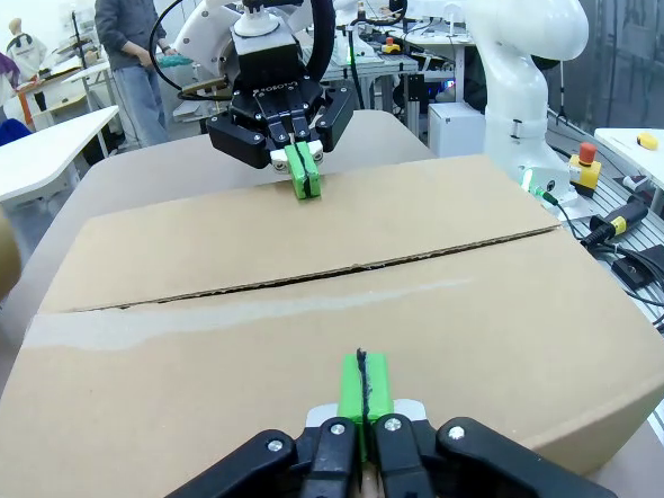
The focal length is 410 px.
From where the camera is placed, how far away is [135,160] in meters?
0.685

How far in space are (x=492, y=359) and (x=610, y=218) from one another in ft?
2.030

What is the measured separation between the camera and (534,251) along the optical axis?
0.224 metres

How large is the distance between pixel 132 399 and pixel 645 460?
0.321 m

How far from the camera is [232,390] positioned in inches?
6.29

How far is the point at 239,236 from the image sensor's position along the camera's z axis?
10.18 inches

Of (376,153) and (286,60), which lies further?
(376,153)

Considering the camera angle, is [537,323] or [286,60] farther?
[286,60]

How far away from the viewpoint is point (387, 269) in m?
0.220

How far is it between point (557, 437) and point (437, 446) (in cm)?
7.7

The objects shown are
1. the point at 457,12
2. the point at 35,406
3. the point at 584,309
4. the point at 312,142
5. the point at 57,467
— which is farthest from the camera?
the point at 457,12

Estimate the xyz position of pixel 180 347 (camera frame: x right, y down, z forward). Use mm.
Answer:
(-73, 47, 183)

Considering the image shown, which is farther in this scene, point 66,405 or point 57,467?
point 66,405

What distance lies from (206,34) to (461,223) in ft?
0.967

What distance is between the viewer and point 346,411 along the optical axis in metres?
0.111

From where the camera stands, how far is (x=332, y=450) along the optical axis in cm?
9.1

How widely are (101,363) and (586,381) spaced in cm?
22.9

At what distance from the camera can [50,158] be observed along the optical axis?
835 millimetres

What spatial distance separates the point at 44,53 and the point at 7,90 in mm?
689

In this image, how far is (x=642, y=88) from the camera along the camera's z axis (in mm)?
2330

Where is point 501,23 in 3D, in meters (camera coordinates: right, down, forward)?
(0.265, -0.354, 0.532)

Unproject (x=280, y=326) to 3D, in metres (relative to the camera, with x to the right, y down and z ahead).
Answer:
(-0.024, 0.037, 0.192)

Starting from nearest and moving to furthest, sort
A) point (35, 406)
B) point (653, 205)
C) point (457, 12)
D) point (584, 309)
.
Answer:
point (35, 406), point (584, 309), point (653, 205), point (457, 12)
